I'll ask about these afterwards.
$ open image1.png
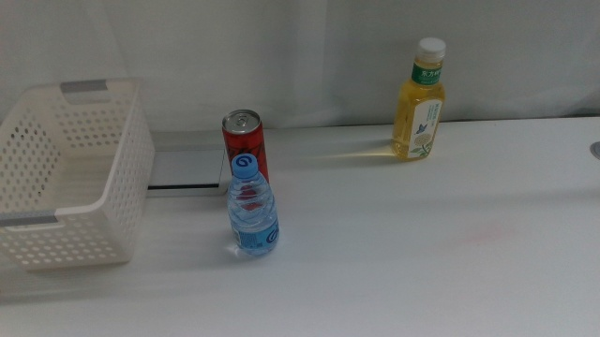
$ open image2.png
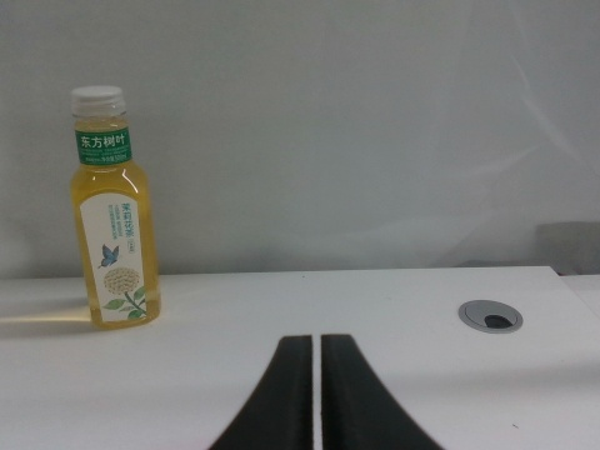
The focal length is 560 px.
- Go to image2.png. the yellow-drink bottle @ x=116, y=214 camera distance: 470mm
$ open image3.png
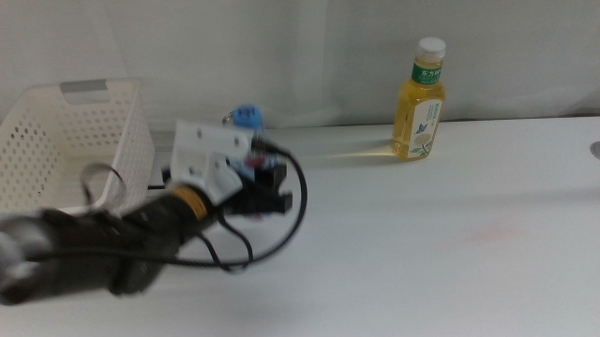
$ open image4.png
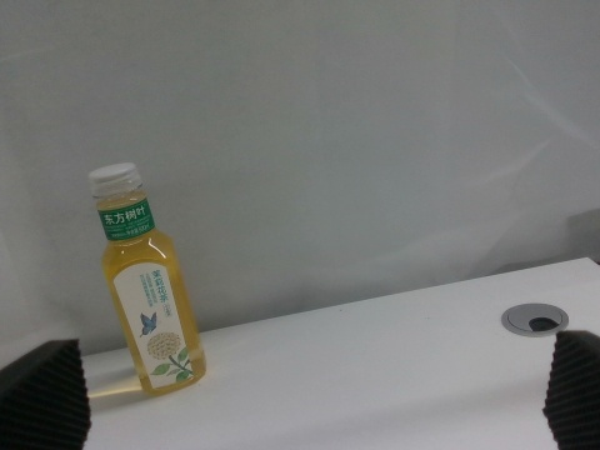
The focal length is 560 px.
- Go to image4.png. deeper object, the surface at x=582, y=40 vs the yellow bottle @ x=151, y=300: the surface at x=582, y=40
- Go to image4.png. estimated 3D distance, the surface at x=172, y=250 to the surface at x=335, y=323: 191mm
